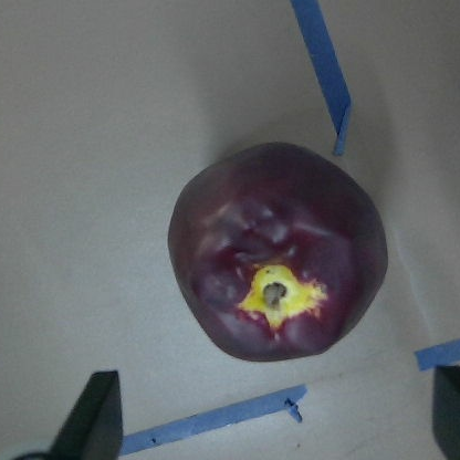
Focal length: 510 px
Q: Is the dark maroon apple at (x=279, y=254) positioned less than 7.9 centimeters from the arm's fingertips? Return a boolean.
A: True
